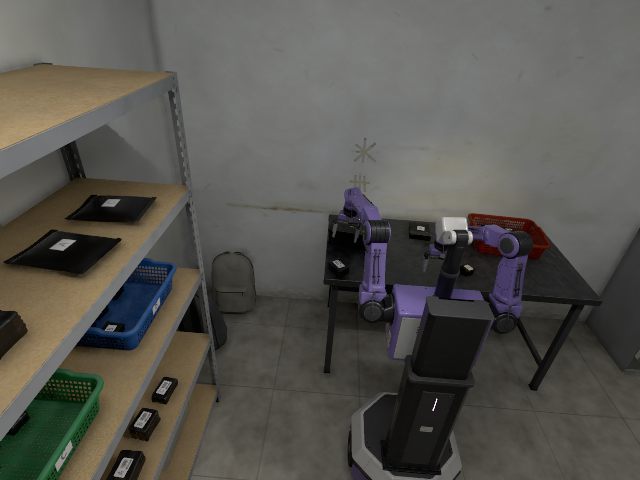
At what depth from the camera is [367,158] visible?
2.271m

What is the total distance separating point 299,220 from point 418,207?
0.772 meters

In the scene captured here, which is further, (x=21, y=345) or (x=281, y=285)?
(x=281, y=285)

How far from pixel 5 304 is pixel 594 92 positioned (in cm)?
261.3

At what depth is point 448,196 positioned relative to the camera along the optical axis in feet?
7.781

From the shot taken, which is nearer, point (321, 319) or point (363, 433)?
point (363, 433)

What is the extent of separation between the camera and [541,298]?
6.192 ft

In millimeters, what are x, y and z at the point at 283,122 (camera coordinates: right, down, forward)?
(-209, -673, 2186)

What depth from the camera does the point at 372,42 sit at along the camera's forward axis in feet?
6.375

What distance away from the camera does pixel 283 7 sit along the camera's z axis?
6.181ft

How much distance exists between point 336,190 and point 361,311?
44.50 inches

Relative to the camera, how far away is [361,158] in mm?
2273

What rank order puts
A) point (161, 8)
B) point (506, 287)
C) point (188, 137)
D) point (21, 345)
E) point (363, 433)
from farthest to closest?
point (188, 137) → point (161, 8) → point (363, 433) → point (506, 287) → point (21, 345)

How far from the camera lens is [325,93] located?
2.088m

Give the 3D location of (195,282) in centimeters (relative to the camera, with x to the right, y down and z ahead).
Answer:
(-52.1, 17.8, 159.8)

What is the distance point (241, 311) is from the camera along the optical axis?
2665mm

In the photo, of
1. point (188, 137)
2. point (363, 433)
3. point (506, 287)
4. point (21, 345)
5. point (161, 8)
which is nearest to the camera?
point (21, 345)

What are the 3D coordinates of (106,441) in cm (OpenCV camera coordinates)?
(-57.1, 53.9, 102.1)

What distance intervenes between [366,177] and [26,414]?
1.895 metres

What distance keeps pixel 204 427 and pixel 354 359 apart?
97.1 cm

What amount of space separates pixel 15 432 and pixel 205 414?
40.75 inches

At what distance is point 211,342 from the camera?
1.878 m
